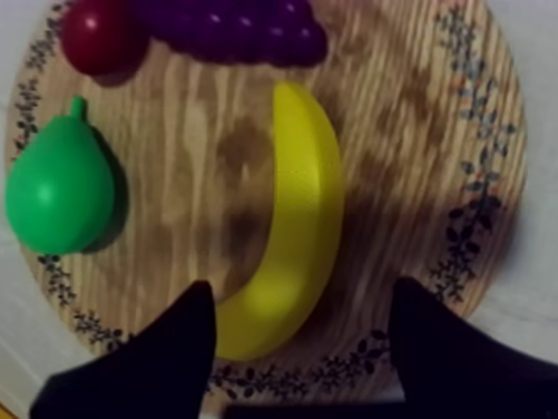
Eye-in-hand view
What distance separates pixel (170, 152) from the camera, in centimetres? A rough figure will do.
Depth: 25 centimetres.
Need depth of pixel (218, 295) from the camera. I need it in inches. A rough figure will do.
Estimated at 10 inches.
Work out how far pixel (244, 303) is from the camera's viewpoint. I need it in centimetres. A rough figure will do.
Its depth is about 21 centimetres.
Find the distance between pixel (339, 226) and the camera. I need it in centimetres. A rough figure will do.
It's roughly 20 centimetres from the lens.
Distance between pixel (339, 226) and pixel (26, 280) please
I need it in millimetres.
Close to 241 millimetres.
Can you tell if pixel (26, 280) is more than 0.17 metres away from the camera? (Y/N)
Y
